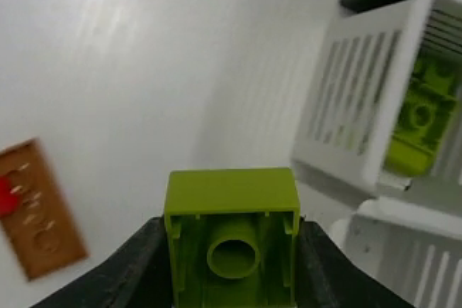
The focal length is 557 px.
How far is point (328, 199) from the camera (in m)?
0.221
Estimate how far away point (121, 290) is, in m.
0.096
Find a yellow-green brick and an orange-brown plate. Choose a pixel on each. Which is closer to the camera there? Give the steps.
Yellow-green brick: at (233, 243), depth ≈ 14.5 cm
Orange-brown plate: at (28, 209), depth ≈ 26.4 cm
Depths: 14.5 < 26.4
Answer: yellow-green brick
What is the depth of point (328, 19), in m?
0.293
